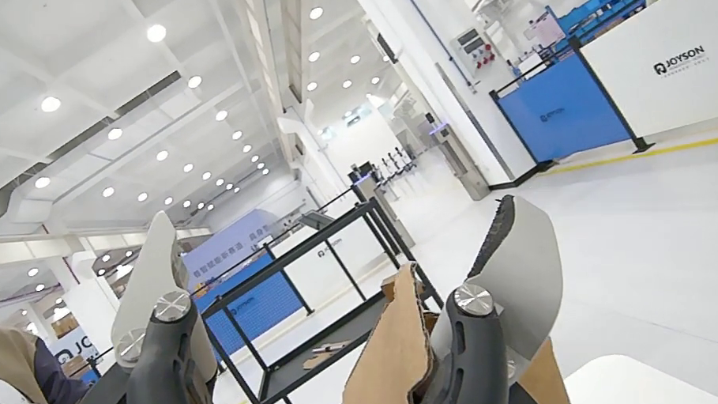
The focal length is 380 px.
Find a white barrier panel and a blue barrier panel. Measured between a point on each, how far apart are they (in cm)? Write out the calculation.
White barrier panel: pixel (712, 57), depth ≈ 217.7 cm
Blue barrier panel: pixel (561, 112), depth ≈ 354.7 cm
Difference across the image ≈ 19.3 cm
Depth difference = 354.7 − 217.7 = 137.0 cm
Straight-line distance = √(difference across the image² + depth difference²) = √(19.3² + 137.0²) = 138.4 cm
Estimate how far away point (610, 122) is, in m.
3.174
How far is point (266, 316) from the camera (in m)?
3.858
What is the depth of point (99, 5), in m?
3.451
